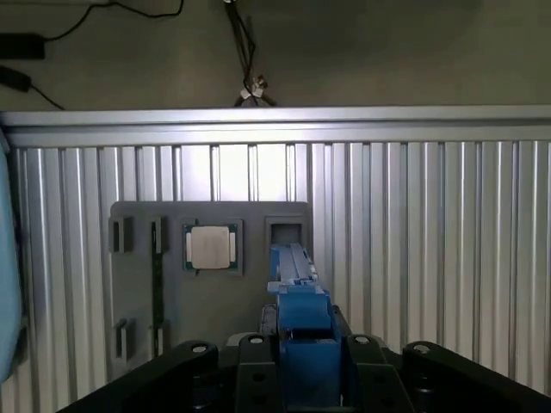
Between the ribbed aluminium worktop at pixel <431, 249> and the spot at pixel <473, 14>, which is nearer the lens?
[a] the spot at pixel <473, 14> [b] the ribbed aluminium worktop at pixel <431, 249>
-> b
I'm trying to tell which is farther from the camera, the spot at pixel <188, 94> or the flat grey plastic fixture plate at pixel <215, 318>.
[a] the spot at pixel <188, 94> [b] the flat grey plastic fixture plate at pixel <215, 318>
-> a
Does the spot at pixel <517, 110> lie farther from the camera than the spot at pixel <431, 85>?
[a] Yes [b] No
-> b
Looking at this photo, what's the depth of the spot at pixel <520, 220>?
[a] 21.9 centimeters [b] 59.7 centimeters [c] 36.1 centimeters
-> c
